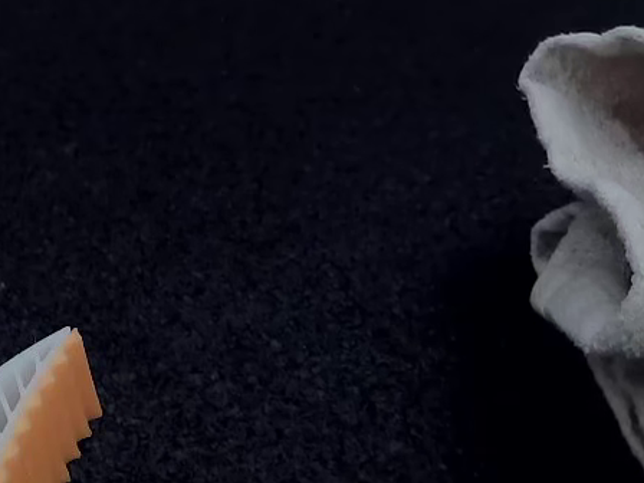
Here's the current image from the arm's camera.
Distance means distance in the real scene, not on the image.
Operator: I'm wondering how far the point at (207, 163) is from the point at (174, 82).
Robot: 3.5 cm
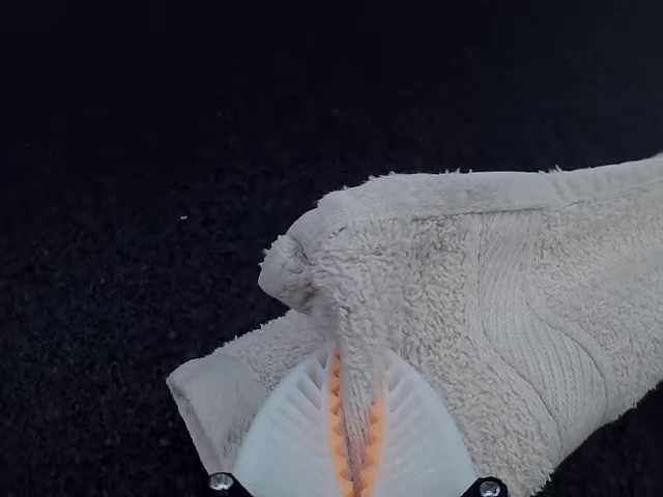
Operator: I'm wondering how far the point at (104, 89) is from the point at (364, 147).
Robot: 12.8 cm
